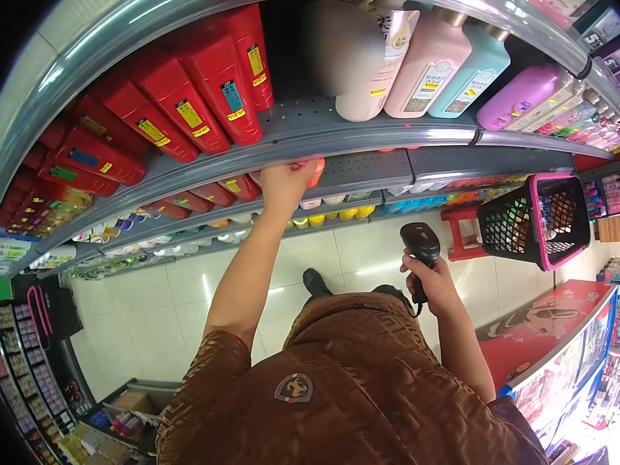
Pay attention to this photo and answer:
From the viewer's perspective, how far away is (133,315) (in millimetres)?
1412

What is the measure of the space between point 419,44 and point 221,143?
28.4 cm

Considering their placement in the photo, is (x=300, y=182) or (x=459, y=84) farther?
(x=300, y=182)

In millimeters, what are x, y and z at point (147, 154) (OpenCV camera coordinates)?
(-287, -140, 331)

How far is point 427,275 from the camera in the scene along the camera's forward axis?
0.367 m

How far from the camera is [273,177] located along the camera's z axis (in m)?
0.415

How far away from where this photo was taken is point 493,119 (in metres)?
0.301

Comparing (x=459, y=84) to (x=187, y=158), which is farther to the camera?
(x=187, y=158)

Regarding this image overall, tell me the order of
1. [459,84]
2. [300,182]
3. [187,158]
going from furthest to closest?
[300,182]
[187,158]
[459,84]

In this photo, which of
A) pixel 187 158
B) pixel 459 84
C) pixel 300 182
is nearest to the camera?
pixel 459 84

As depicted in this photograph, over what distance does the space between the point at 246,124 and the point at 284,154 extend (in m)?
0.111

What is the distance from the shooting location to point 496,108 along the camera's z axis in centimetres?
27.8

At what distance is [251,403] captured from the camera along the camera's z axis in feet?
0.644

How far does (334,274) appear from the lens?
1403mm

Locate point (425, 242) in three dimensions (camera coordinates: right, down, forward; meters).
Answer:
(0.204, 0.016, 0.386)

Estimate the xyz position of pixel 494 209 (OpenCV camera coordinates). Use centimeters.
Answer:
(84.5, -11.9, 85.4)

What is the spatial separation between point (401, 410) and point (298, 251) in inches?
47.97

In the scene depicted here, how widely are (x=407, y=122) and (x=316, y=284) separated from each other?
1152mm

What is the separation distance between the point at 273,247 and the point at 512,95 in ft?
1.600

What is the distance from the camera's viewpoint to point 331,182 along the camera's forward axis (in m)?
0.689

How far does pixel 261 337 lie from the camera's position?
4.687ft

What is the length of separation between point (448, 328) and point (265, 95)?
488 millimetres
